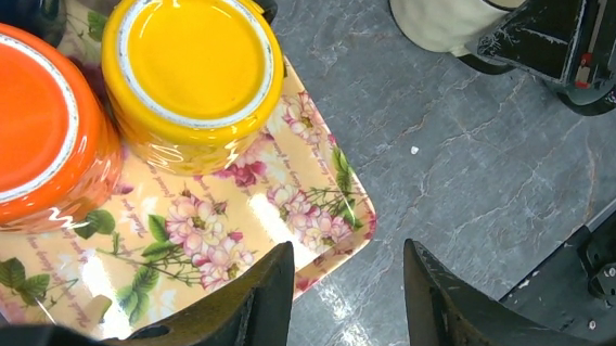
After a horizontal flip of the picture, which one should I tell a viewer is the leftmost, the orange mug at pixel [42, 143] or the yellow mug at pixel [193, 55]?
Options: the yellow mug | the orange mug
the yellow mug
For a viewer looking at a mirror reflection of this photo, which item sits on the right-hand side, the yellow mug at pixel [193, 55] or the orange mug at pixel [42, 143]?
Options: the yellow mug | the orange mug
the orange mug
